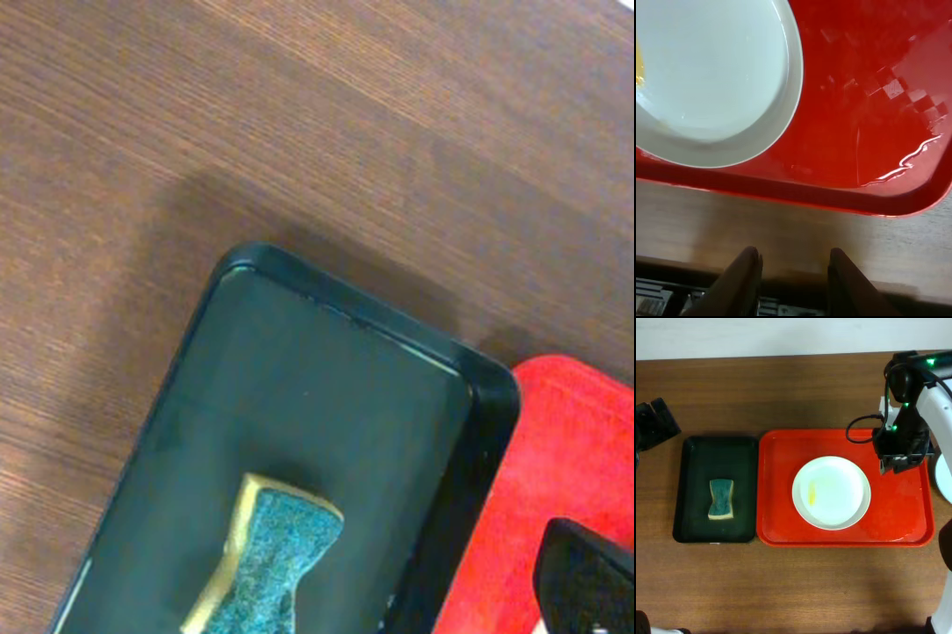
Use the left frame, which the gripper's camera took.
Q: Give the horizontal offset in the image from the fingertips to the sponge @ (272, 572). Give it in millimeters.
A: right: 17
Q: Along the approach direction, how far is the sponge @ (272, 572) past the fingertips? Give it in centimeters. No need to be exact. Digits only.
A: 16
